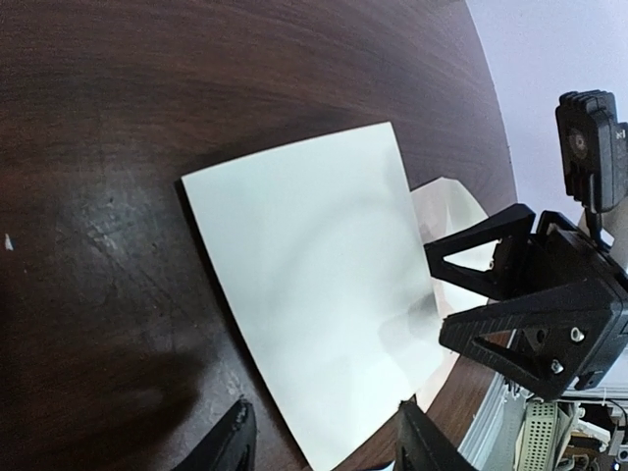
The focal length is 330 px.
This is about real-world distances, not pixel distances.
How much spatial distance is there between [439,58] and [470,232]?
24.1 centimetres

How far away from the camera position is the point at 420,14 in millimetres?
292

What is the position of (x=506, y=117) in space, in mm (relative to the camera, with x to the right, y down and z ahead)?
(403, -280, 609)

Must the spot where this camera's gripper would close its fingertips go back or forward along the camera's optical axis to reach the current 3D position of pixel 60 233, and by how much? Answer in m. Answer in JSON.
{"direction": "back", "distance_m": 0.021}

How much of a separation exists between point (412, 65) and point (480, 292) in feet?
0.645

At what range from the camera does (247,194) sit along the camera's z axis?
4.45 inches

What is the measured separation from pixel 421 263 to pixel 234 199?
0.102 meters

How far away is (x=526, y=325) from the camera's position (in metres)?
0.119

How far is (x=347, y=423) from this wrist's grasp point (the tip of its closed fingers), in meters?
0.054

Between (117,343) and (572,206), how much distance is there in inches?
30.11

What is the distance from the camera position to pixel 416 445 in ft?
0.231

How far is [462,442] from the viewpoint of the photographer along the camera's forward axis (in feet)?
0.976

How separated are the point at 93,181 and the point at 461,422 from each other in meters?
0.365

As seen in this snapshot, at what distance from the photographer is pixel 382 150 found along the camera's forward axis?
0.488 ft

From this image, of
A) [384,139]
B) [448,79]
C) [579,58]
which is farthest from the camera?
[579,58]

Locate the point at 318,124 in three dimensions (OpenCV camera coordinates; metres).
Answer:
(-0.002, -0.060, 0.155)

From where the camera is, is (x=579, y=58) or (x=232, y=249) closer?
(x=232, y=249)

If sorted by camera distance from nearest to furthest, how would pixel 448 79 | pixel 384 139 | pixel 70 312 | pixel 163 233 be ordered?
pixel 70 312 < pixel 163 233 < pixel 384 139 < pixel 448 79

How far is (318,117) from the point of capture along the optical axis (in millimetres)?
156

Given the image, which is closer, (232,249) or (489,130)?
(232,249)

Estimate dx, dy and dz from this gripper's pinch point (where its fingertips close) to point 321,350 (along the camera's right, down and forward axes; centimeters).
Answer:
(-0.1, -1.0, 3.7)

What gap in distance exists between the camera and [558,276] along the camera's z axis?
0.485 feet

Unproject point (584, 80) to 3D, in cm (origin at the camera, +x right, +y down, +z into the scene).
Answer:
(55.0, -34.5, 48.3)

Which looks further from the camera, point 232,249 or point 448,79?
point 448,79

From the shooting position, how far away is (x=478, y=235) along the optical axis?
179mm

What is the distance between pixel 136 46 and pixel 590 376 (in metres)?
0.247

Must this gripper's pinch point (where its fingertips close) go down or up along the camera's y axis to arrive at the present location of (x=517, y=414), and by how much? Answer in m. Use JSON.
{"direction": "down", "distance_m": 0.318}
